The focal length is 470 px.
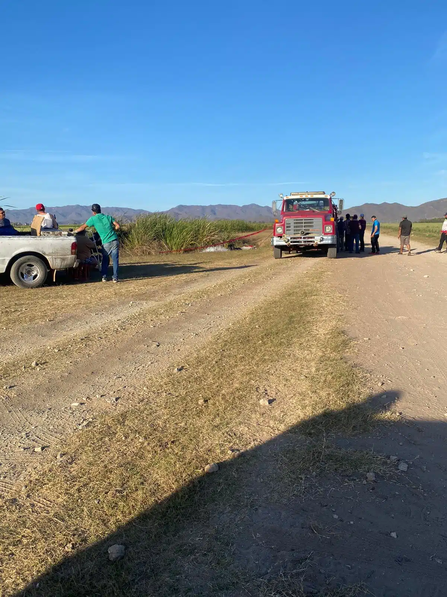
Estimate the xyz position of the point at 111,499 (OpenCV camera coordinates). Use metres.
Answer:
(-0.69, 1.23, 2.91)

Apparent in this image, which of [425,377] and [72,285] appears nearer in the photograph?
[425,377]

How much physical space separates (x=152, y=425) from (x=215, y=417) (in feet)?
1.71

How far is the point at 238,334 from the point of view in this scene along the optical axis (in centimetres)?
659

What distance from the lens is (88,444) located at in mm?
3555

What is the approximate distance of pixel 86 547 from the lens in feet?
8.30

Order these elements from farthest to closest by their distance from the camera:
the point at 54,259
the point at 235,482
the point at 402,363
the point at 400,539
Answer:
the point at 54,259, the point at 402,363, the point at 235,482, the point at 400,539

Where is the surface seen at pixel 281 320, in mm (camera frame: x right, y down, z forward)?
(896, 343, 7309)

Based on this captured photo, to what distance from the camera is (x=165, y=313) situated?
803cm

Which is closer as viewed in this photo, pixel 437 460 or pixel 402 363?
pixel 437 460

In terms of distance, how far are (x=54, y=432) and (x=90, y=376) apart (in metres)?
1.26

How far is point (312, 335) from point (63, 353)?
3224 millimetres

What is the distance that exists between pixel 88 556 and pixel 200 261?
15933 mm

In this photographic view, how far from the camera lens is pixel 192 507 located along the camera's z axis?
2.84 m

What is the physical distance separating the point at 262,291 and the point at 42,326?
4800 millimetres

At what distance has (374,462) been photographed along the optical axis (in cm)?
324

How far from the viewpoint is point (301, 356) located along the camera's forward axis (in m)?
5.51

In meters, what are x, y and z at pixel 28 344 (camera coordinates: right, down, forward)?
(-2.53, 0.60, 6.14)

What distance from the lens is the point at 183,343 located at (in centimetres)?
621

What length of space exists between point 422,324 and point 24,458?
5726mm

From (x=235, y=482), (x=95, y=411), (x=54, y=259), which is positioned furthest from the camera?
(x=54, y=259)

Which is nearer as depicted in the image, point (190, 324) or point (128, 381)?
point (128, 381)

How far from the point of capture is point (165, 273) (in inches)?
560
